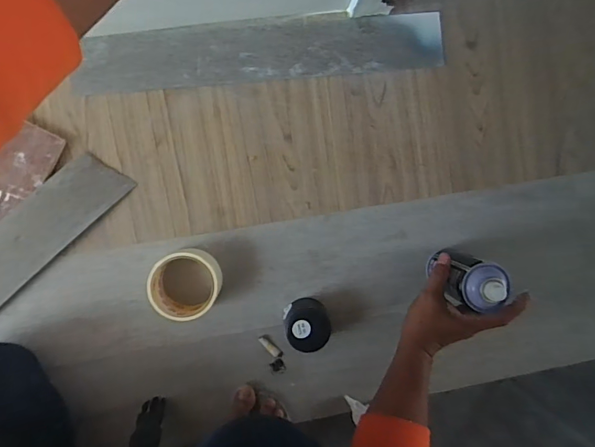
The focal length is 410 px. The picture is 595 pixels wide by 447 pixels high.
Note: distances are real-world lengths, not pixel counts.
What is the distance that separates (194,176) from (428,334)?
0.39 m

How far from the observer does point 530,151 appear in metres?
0.62

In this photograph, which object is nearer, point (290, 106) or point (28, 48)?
point (28, 48)

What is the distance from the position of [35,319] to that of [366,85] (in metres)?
0.58

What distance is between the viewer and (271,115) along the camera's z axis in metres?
0.59

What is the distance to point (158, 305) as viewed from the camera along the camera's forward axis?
1.845ft

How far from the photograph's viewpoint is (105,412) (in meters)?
0.61

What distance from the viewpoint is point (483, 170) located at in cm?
61.5

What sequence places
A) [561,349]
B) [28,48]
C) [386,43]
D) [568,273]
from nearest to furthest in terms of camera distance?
1. [28,48]
2. [386,43]
3. [561,349]
4. [568,273]

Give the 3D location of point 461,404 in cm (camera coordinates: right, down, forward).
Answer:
(26.1, 28.7, 64.3)

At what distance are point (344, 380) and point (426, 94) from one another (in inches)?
17.76

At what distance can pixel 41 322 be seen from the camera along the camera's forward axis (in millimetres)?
602

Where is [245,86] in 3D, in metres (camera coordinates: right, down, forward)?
(-0.073, -0.197, 0.587)

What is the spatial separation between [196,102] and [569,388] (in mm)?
741

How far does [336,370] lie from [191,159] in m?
0.38

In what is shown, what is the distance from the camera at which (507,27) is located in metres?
0.58

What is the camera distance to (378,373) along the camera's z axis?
616 millimetres

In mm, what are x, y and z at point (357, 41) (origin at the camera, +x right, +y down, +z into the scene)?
(89, -267, 588)

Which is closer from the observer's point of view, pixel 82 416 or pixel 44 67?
pixel 44 67

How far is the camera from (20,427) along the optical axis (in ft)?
1.60

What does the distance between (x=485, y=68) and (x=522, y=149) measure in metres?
0.14

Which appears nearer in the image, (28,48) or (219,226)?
(28,48)

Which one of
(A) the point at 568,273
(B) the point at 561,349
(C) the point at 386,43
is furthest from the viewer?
(A) the point at 568,273
